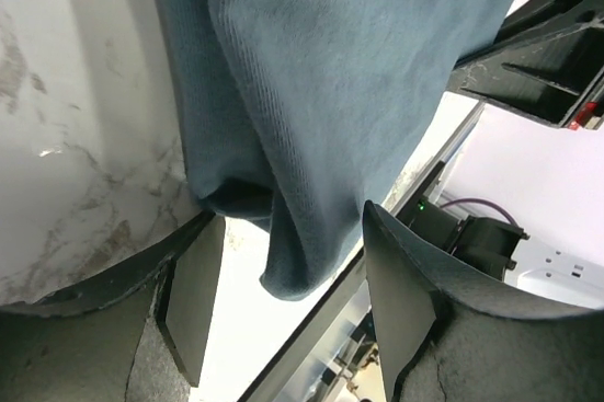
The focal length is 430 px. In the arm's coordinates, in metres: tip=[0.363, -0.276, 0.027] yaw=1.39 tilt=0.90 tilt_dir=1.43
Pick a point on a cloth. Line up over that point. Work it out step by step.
Cloth: at (322, 12)
Spot straight below the gripper: (288, 210)
Error right in the image ≈ 0.000 m
Error up in the image ≈ 0.079 m
Image right, in the arm's axes = (cos(yaw), sin(yaw)) = (cos(1.39), sin(1.39)) = (0.180, 0.984)
Image up, in the arm's axes = (-sin(yaw), cos(yaw)) = (-0.984, 0.180)
Move = error right × image right + error up × image up = 0.000 × (0.180, 0.984) + 0.079 × (-0.984, 0.180) = (-0.078, 0.014) m
Goal = tip + move = (0.363, -0.276) + (-0.078, 0.014) = (0.285, -0.262) m
Distance to move = √((-0.078)² + 0.014²) = 0.079 m
Lined up to begin with (within 0.02 m)? 0.079 ≥ 0.02, so no
